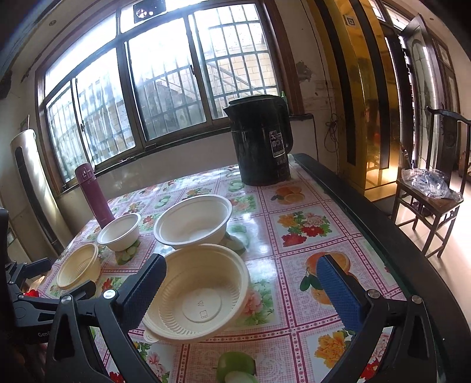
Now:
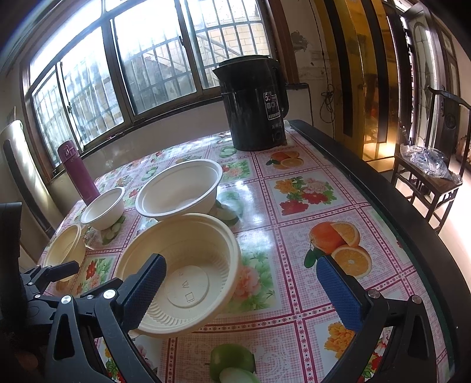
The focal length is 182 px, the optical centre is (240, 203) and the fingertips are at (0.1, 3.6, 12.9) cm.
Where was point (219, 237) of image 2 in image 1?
[230, 264]
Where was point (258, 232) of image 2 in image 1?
[262, 260]
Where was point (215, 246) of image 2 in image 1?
[226, 271]
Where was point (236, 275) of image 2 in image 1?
[246, 295]
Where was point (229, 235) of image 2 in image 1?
[240, 262]
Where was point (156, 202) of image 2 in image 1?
[172, 231]
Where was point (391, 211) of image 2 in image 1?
[381, 241]
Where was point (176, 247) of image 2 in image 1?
[191, 272]
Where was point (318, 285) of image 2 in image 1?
[310, 305]
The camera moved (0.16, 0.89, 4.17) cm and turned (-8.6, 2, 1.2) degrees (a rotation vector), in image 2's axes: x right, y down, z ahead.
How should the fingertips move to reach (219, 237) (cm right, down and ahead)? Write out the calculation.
In image 1: (230, 264)
Lens distortion: small
Without the rotation = (230, 264) rotated by (8.6, -2, -1.2) degrees = (225, 235)
Disparity in x = 225 - 219 = 6 px, too small to triangulate
Estimated depth ≈ 19.6 cm
Right of the camera = (x - centre x) × depth / focal length = (219 - 240) × 19.6 / 182 = -2.3 cm
Down from the camera = (y - centre y) × depth / focal length = (237 - 203) × 19.6 / 182 = 3.7 cm
Offset = (right, down, depth) - fingertips = (-2.3, 3.7, 19.6) - (0.1, 3.6, 12.9) = (-2.4, 0.1, 6.7) cm
Between the fingers? no
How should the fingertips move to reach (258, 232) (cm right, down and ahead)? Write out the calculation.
In image 1: (262, 260)
Lens distortion: small
Without the rotation = (262, 260) rotated by (8.6, -2, -1.2) degrees = (256, 231)
Disparity in x = 256 - 258 = -2 px, too small to triangulate
Estimated depth ≈ 23.5 cm
Right of the camera = (x - centre x) × depth / focal length = (258 - 240) × 23.5 / 182 = 2.3 cm
Down from the camera = (y - centre y) × depth / focal length = (232 - 203) × 23.5 / 182 = 3.7 cm
Offset = (right, down, depth) - fingertips = (2.3, 3.7, 23.5) - (0.1, 3.6, 12.9) = (2.2, 0.1, 10.6) cm
Between the fingers? no
